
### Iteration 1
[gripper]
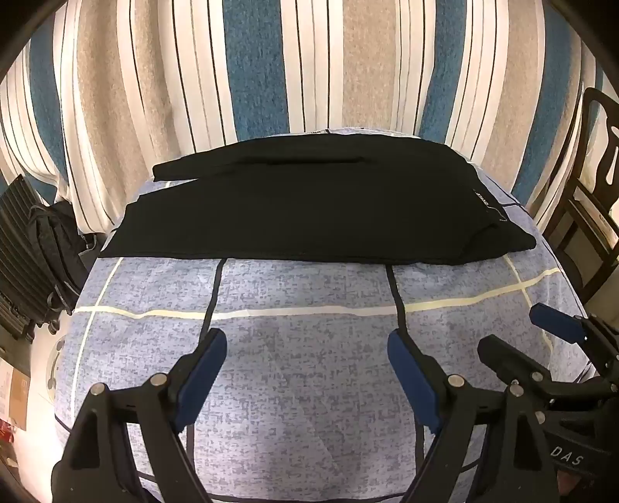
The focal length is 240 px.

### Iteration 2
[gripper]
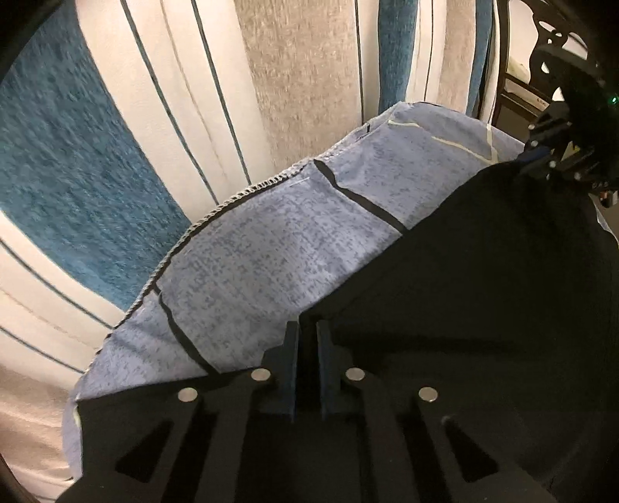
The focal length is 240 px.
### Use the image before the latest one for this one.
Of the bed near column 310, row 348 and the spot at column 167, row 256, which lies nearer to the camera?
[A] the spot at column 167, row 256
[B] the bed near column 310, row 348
B

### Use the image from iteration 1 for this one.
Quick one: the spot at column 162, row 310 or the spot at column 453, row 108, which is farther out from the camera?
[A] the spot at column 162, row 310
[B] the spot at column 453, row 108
B


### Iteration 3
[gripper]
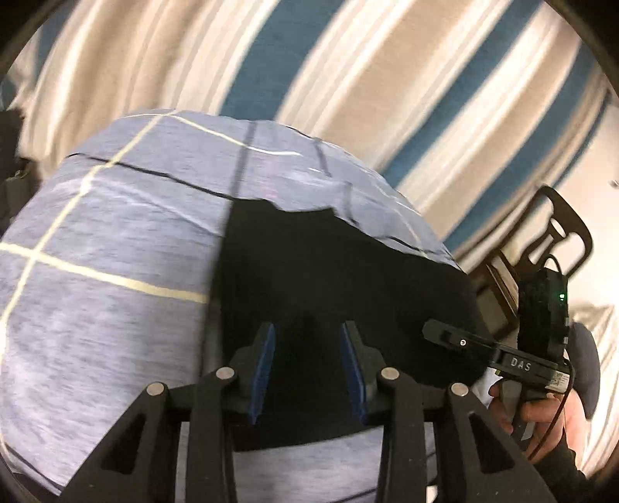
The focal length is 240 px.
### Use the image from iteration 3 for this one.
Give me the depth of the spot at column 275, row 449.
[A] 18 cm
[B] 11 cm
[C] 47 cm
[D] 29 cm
B

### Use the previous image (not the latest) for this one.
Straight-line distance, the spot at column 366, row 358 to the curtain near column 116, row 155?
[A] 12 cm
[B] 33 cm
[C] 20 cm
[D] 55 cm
C


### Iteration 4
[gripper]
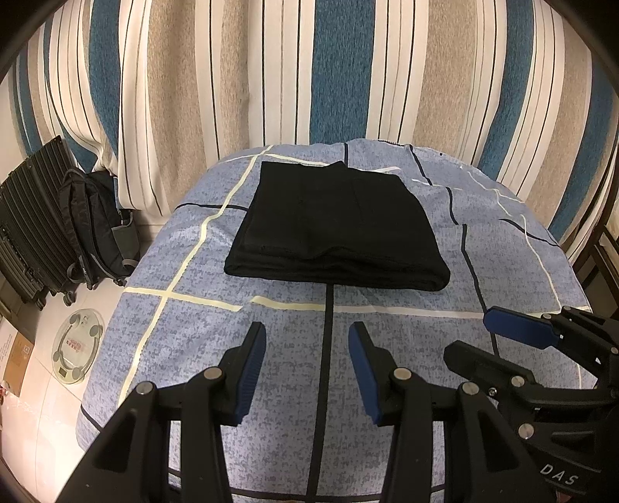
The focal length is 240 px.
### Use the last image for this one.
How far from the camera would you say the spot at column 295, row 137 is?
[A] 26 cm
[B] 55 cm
B

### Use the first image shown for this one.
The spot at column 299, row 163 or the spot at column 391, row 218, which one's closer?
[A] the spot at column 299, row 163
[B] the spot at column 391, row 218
B

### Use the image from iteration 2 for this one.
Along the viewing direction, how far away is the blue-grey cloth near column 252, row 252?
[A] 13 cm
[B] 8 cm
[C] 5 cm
A

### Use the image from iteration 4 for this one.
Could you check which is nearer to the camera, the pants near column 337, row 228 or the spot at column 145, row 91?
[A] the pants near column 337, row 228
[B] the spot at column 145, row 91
A

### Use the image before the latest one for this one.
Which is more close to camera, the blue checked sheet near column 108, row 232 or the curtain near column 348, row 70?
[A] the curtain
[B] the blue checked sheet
B

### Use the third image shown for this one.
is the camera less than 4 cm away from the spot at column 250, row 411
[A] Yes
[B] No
B

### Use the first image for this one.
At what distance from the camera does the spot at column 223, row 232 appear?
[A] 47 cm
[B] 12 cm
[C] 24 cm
C

